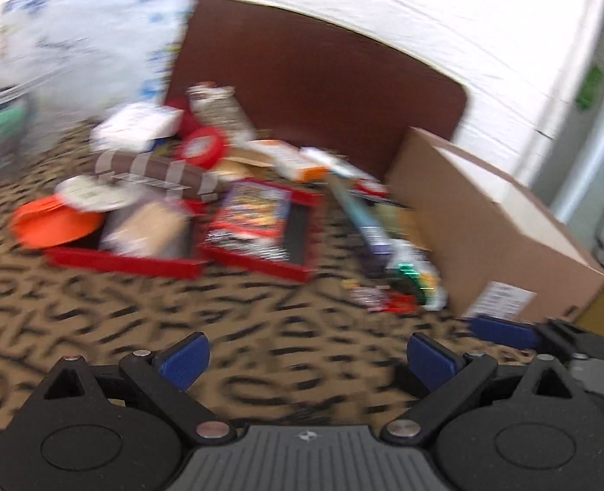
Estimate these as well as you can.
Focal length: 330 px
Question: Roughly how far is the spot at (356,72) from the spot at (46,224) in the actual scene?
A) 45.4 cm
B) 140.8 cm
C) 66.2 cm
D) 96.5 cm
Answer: A

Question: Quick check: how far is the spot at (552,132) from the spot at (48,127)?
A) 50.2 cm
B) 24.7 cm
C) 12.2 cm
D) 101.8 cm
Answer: D

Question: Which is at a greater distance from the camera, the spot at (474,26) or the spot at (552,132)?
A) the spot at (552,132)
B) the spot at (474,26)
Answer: A

